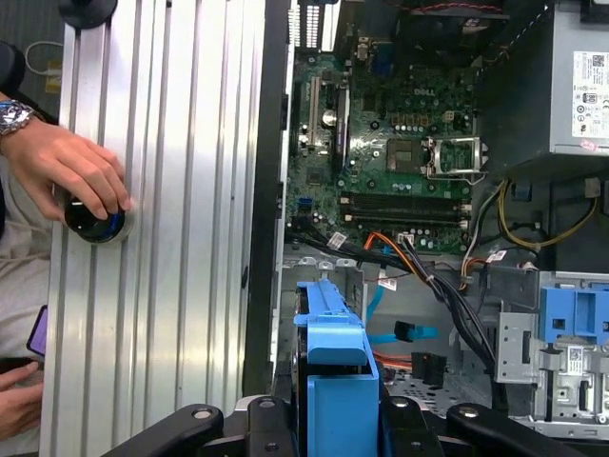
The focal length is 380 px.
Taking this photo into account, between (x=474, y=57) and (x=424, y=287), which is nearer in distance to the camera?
(x=474, y=57)

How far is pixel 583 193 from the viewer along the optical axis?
41.7 cm

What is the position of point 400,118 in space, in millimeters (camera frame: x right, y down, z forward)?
(123, -144, 475)

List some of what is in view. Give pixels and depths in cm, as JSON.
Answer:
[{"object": "ribbed aluminium table", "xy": [182, 239], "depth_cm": 49.3}]

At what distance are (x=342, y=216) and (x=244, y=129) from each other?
174mm

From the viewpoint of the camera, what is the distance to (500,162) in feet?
1.37

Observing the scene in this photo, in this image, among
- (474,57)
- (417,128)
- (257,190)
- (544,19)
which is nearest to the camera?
(257,190)

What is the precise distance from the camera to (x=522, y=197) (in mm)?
479

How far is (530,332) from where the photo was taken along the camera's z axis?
1.055 ft

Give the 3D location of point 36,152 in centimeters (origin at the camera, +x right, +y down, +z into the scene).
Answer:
(-31.1, -9.4, 43.7)

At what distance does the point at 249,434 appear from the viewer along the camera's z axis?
0.309 feet

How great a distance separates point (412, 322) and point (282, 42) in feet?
1.17

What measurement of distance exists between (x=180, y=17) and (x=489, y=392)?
593mm

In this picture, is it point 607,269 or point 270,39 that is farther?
point 607,269

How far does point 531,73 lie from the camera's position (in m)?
0.37

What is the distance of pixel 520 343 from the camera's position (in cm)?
32.2

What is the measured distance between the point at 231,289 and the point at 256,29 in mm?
348

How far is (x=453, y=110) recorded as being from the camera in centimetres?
47.4
